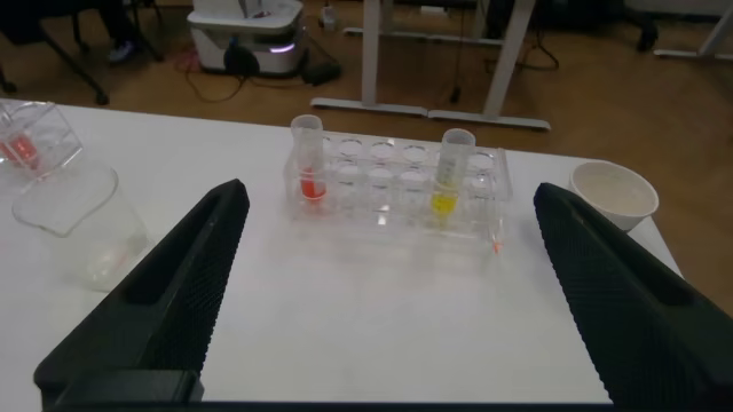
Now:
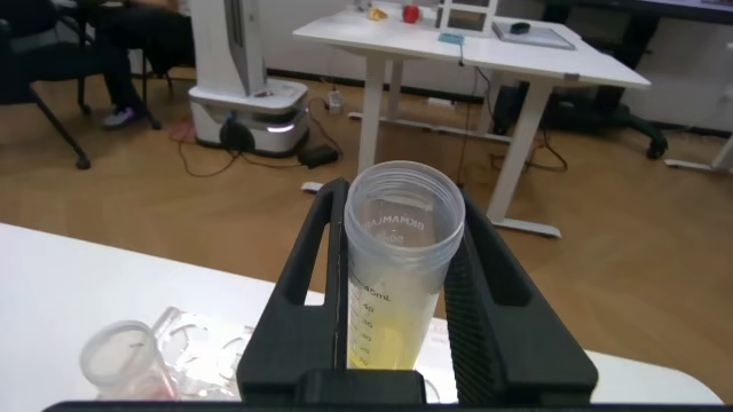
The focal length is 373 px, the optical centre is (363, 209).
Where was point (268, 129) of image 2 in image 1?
[271, 50]
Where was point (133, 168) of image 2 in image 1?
[149, 100]
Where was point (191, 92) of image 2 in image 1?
[190, 18]
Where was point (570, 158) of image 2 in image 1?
[562, 56]
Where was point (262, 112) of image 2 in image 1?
[263, 33]
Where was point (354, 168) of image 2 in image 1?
[358, 83]
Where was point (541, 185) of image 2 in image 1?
[532, 85]
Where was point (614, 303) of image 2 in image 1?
hidden
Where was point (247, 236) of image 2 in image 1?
hidden
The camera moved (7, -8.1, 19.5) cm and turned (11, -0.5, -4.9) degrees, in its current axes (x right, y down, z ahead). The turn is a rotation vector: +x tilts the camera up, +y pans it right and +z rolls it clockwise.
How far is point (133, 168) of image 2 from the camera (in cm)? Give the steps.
Same point in image 1: (149, 100)
Lens distortion: small
Without the rotation = (149, 100) rotated by (-11, 0.5, 4.9) degrees = (168, 158)
Disparity in x = 168 - 133 = 35 px
Pixels from centre = 168 - 363 = -195 px
Depth = (focal length * move right - pixels from centre * move ahead) / disparity = (373 * 7 - (-195) * 19.5) / 35 = (2611 - (-3802.5)) / 35 = 6413.5 / 35 = 183.2 cm
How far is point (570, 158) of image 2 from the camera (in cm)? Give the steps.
Same point in image 1: (562, 56)
Lens distortion: small
Without the rotation = (562, 56) rotated by (-11, 0.5, 4.9) degrees = (564, 150)
Disparity in y = 150 - 158 = -8 px, too small to triangulate
Depth: about 229.3 cm
